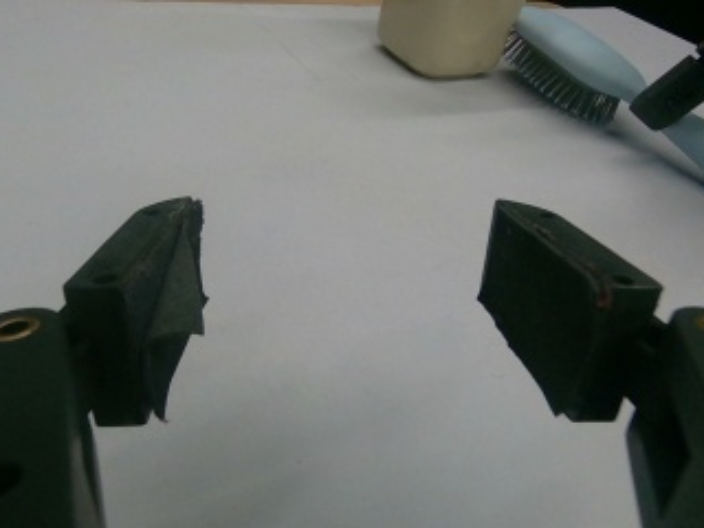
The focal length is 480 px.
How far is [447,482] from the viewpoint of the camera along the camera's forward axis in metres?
0.134

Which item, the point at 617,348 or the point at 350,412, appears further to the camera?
the point at 350,412

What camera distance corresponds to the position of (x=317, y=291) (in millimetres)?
176

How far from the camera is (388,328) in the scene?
6.72 inches

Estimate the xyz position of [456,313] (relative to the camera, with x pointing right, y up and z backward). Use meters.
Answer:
(0.039, -0.019, -0.184)

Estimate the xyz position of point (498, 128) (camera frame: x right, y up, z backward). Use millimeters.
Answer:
(95, 88, -318)

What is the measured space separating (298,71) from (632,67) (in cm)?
23.3

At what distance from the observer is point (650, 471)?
0.234 feet

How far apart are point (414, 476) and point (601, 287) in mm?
81

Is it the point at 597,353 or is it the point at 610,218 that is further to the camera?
the point at 610,218

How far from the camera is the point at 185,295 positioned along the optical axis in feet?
0.316

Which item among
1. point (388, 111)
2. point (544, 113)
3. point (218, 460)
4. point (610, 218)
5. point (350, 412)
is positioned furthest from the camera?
point (544, 113)

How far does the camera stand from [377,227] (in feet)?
0.698

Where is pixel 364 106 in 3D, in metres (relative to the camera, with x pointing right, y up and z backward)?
(0.007, 0.100, -0.303)

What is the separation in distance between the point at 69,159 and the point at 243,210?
0.082 metres

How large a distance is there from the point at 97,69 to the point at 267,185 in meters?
0.146

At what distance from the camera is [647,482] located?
72mm

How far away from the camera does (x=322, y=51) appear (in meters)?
0.360

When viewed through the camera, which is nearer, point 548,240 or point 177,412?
point 548,240

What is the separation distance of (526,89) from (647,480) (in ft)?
1.202

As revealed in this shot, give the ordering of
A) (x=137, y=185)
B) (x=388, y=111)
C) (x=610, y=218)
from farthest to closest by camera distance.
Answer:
(x=388, y=111) > (x=610, y=218) > (x=137, y=185)

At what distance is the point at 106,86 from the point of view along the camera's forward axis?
0.841 ft

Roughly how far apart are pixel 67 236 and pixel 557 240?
16.3 centimetres
